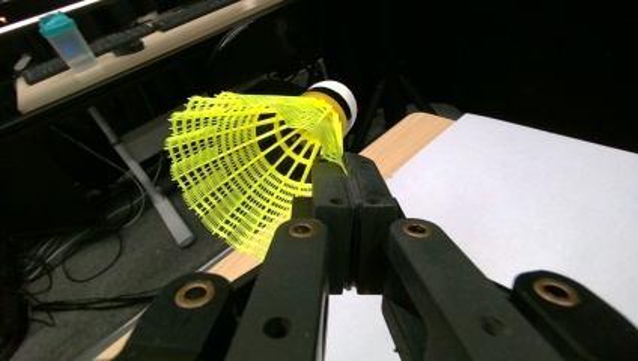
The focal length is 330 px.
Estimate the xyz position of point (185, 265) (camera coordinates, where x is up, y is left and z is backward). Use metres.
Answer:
(-0.345, 0.541, -1.322)

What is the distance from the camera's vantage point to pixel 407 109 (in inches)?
59.99

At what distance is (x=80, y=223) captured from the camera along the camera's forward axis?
1458mm

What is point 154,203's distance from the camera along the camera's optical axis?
158.8 centimetres

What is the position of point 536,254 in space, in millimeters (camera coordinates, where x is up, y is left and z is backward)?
(-75, -221, -329)

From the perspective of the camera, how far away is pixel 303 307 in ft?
0.175

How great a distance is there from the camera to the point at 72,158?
148.6cm

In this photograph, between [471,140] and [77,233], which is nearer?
[471,140]

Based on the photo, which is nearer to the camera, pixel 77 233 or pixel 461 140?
pixel 461 140

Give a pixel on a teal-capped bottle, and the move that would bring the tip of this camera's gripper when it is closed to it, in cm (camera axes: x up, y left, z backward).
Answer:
(66, 42), offset (40.8, 75.3, -84.3)

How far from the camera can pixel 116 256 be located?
144.7 cm

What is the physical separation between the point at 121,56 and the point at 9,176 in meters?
0.774

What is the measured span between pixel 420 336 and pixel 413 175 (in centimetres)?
40.3

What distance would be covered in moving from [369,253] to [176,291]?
0.047 m

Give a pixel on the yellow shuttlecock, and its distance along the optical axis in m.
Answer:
(249, 170), 0.156 m

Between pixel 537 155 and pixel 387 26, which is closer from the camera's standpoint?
pixel 537 155

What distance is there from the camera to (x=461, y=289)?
56 mm

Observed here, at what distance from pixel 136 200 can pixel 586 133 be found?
1.943 metres

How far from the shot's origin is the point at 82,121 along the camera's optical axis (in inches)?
55.83
